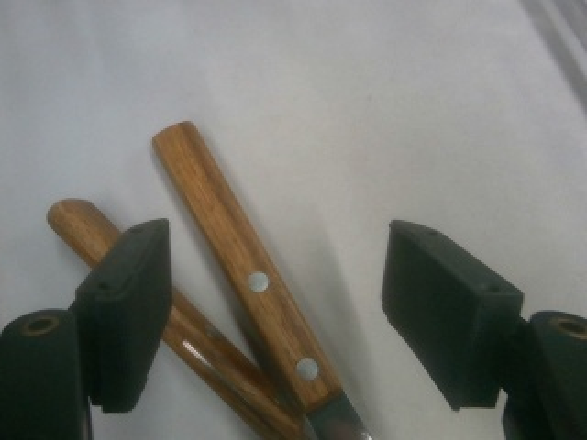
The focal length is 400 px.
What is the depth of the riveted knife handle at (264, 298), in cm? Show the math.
Real size: about 9.5 cm
Opposite edges: (168, 129), (323, 402)
Size in the image = sqrt((323 - 168)^2 + (402 - 129)^2) = 314 px
Distance = focal length * real size / size in the image = 400 * 9.5 / 314 = 12.1 cm
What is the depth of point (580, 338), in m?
0.060
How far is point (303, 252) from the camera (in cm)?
13.4
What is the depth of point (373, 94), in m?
0.149
